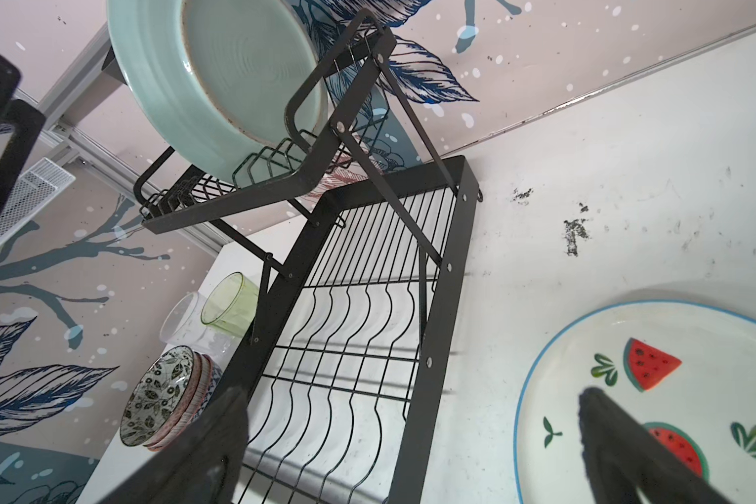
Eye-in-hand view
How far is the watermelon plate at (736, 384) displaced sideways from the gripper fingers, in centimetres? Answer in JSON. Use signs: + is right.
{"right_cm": 21.1}

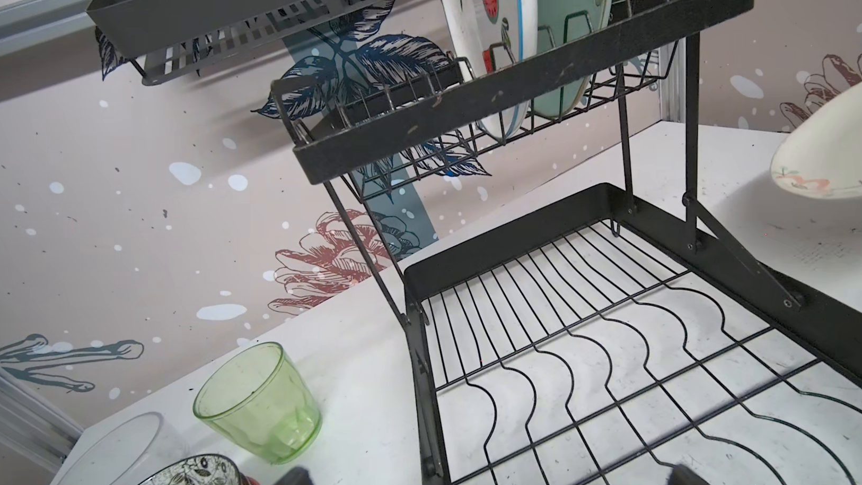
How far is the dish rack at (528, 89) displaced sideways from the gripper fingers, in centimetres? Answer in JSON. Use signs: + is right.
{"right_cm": 2.5}

